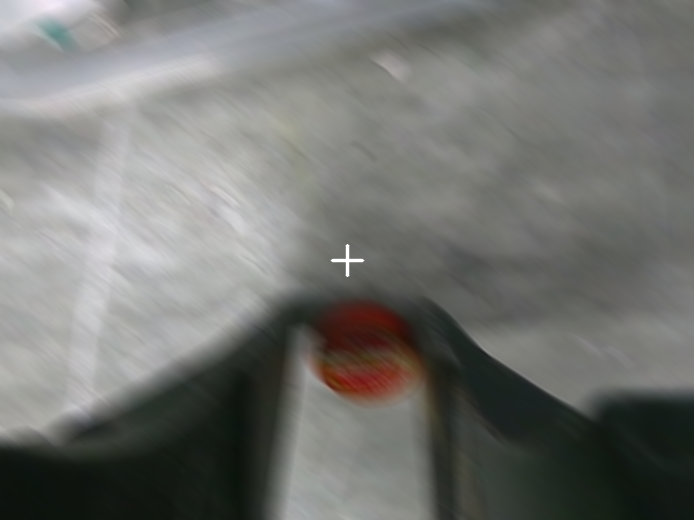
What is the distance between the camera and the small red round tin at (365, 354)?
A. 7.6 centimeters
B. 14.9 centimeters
B
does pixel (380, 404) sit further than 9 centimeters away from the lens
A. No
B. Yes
B
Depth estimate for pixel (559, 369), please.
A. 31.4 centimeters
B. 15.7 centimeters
B
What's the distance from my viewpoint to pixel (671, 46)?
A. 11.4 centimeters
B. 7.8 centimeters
A
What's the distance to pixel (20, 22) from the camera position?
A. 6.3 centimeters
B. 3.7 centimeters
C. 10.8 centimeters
C
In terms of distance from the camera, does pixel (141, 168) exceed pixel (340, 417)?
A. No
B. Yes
A
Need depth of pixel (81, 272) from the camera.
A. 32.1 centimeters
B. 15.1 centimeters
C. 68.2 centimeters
B
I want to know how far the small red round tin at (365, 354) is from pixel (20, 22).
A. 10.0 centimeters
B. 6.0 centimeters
A
